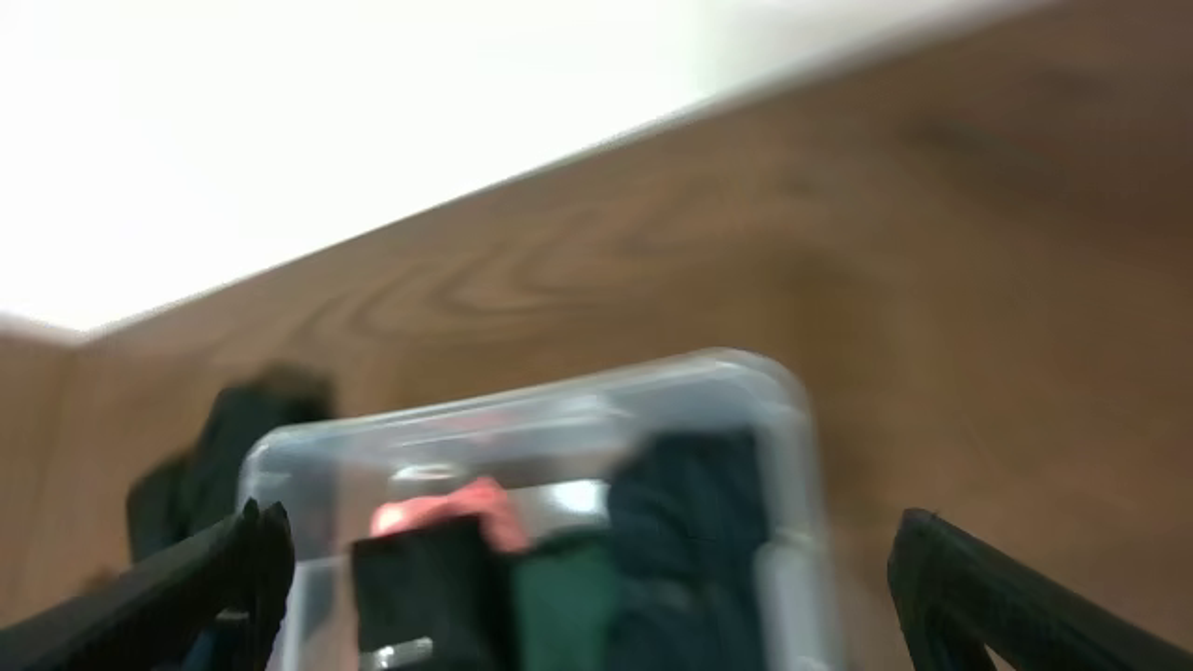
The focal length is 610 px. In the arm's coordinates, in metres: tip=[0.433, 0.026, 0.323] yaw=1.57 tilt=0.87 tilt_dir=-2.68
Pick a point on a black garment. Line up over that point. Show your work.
Black garment: at (690, 530)
Going straight down, the gripper lands at: (813, 544)
Offset right in the picture ~ -0.079 m
Offset up in the picture ~ 0.007 m
Picture right, in the arm's axes = (cos(yaw), sin(yaw)) = (cos(1.57), sin(1.57)) = (0.001, 1.000)
Picture up, in the arm's axes = (-sin(yaw), cos(yaw)) = (-1.000, 0.001)
Move = offset right * picture right + offset up * picture up = -0.079 * (0.001, 1.000) + 0.007 * (-1.000, 0.001) = (-0.007, -0.079) m
New position = tip + move = (0.433, 0.026) + (-0.007, -0.079) = (0.426, -0.053) m
Length of the move = sqrt((-0.007)**2 + (-0.079)**2) = 0.079 m
Lined up to begin with (within 0.02 m)? 0.079 >= 0.02, so no
